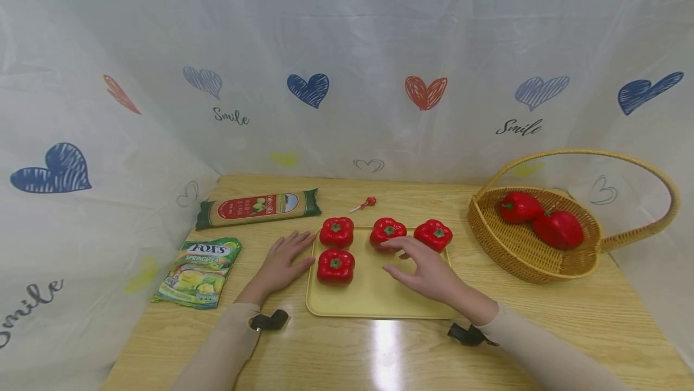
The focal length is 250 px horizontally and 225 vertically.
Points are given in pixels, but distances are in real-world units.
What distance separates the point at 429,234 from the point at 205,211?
54.2 centimetres

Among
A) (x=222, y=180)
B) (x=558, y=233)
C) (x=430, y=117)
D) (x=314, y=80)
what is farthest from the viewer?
(x=222, y=180)

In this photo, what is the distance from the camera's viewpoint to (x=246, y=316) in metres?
0.419

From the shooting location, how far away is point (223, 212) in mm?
621

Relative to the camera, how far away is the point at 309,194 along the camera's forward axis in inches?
26.46

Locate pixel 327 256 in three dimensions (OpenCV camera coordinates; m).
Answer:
(-0.043, 0.130, 0.488)

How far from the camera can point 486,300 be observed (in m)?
0.386

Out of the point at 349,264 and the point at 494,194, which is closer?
the point at 349,264

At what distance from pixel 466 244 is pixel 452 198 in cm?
15.2

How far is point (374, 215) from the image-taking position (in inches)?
25.83

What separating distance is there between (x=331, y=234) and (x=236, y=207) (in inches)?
11.10

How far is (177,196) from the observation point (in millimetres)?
562

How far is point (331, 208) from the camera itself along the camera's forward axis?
26.27 inches

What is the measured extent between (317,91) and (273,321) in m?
0.475

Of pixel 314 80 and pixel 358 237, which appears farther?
pixel 358 237

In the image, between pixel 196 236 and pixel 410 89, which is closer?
pixel 410 89

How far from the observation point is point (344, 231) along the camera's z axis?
523 millimetres

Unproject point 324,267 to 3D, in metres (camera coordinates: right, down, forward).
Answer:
(-0.047, 0.149, 0.470)

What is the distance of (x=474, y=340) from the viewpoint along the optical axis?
0.408 meters

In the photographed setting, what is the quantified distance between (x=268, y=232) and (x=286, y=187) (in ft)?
0.506

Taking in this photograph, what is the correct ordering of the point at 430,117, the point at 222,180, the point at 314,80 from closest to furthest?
the point at 314,80 < the point at 430,117 < the point at 222,180

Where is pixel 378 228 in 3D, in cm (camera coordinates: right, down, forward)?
(6.2, 7.8, 53.1)

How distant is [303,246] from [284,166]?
0.269m
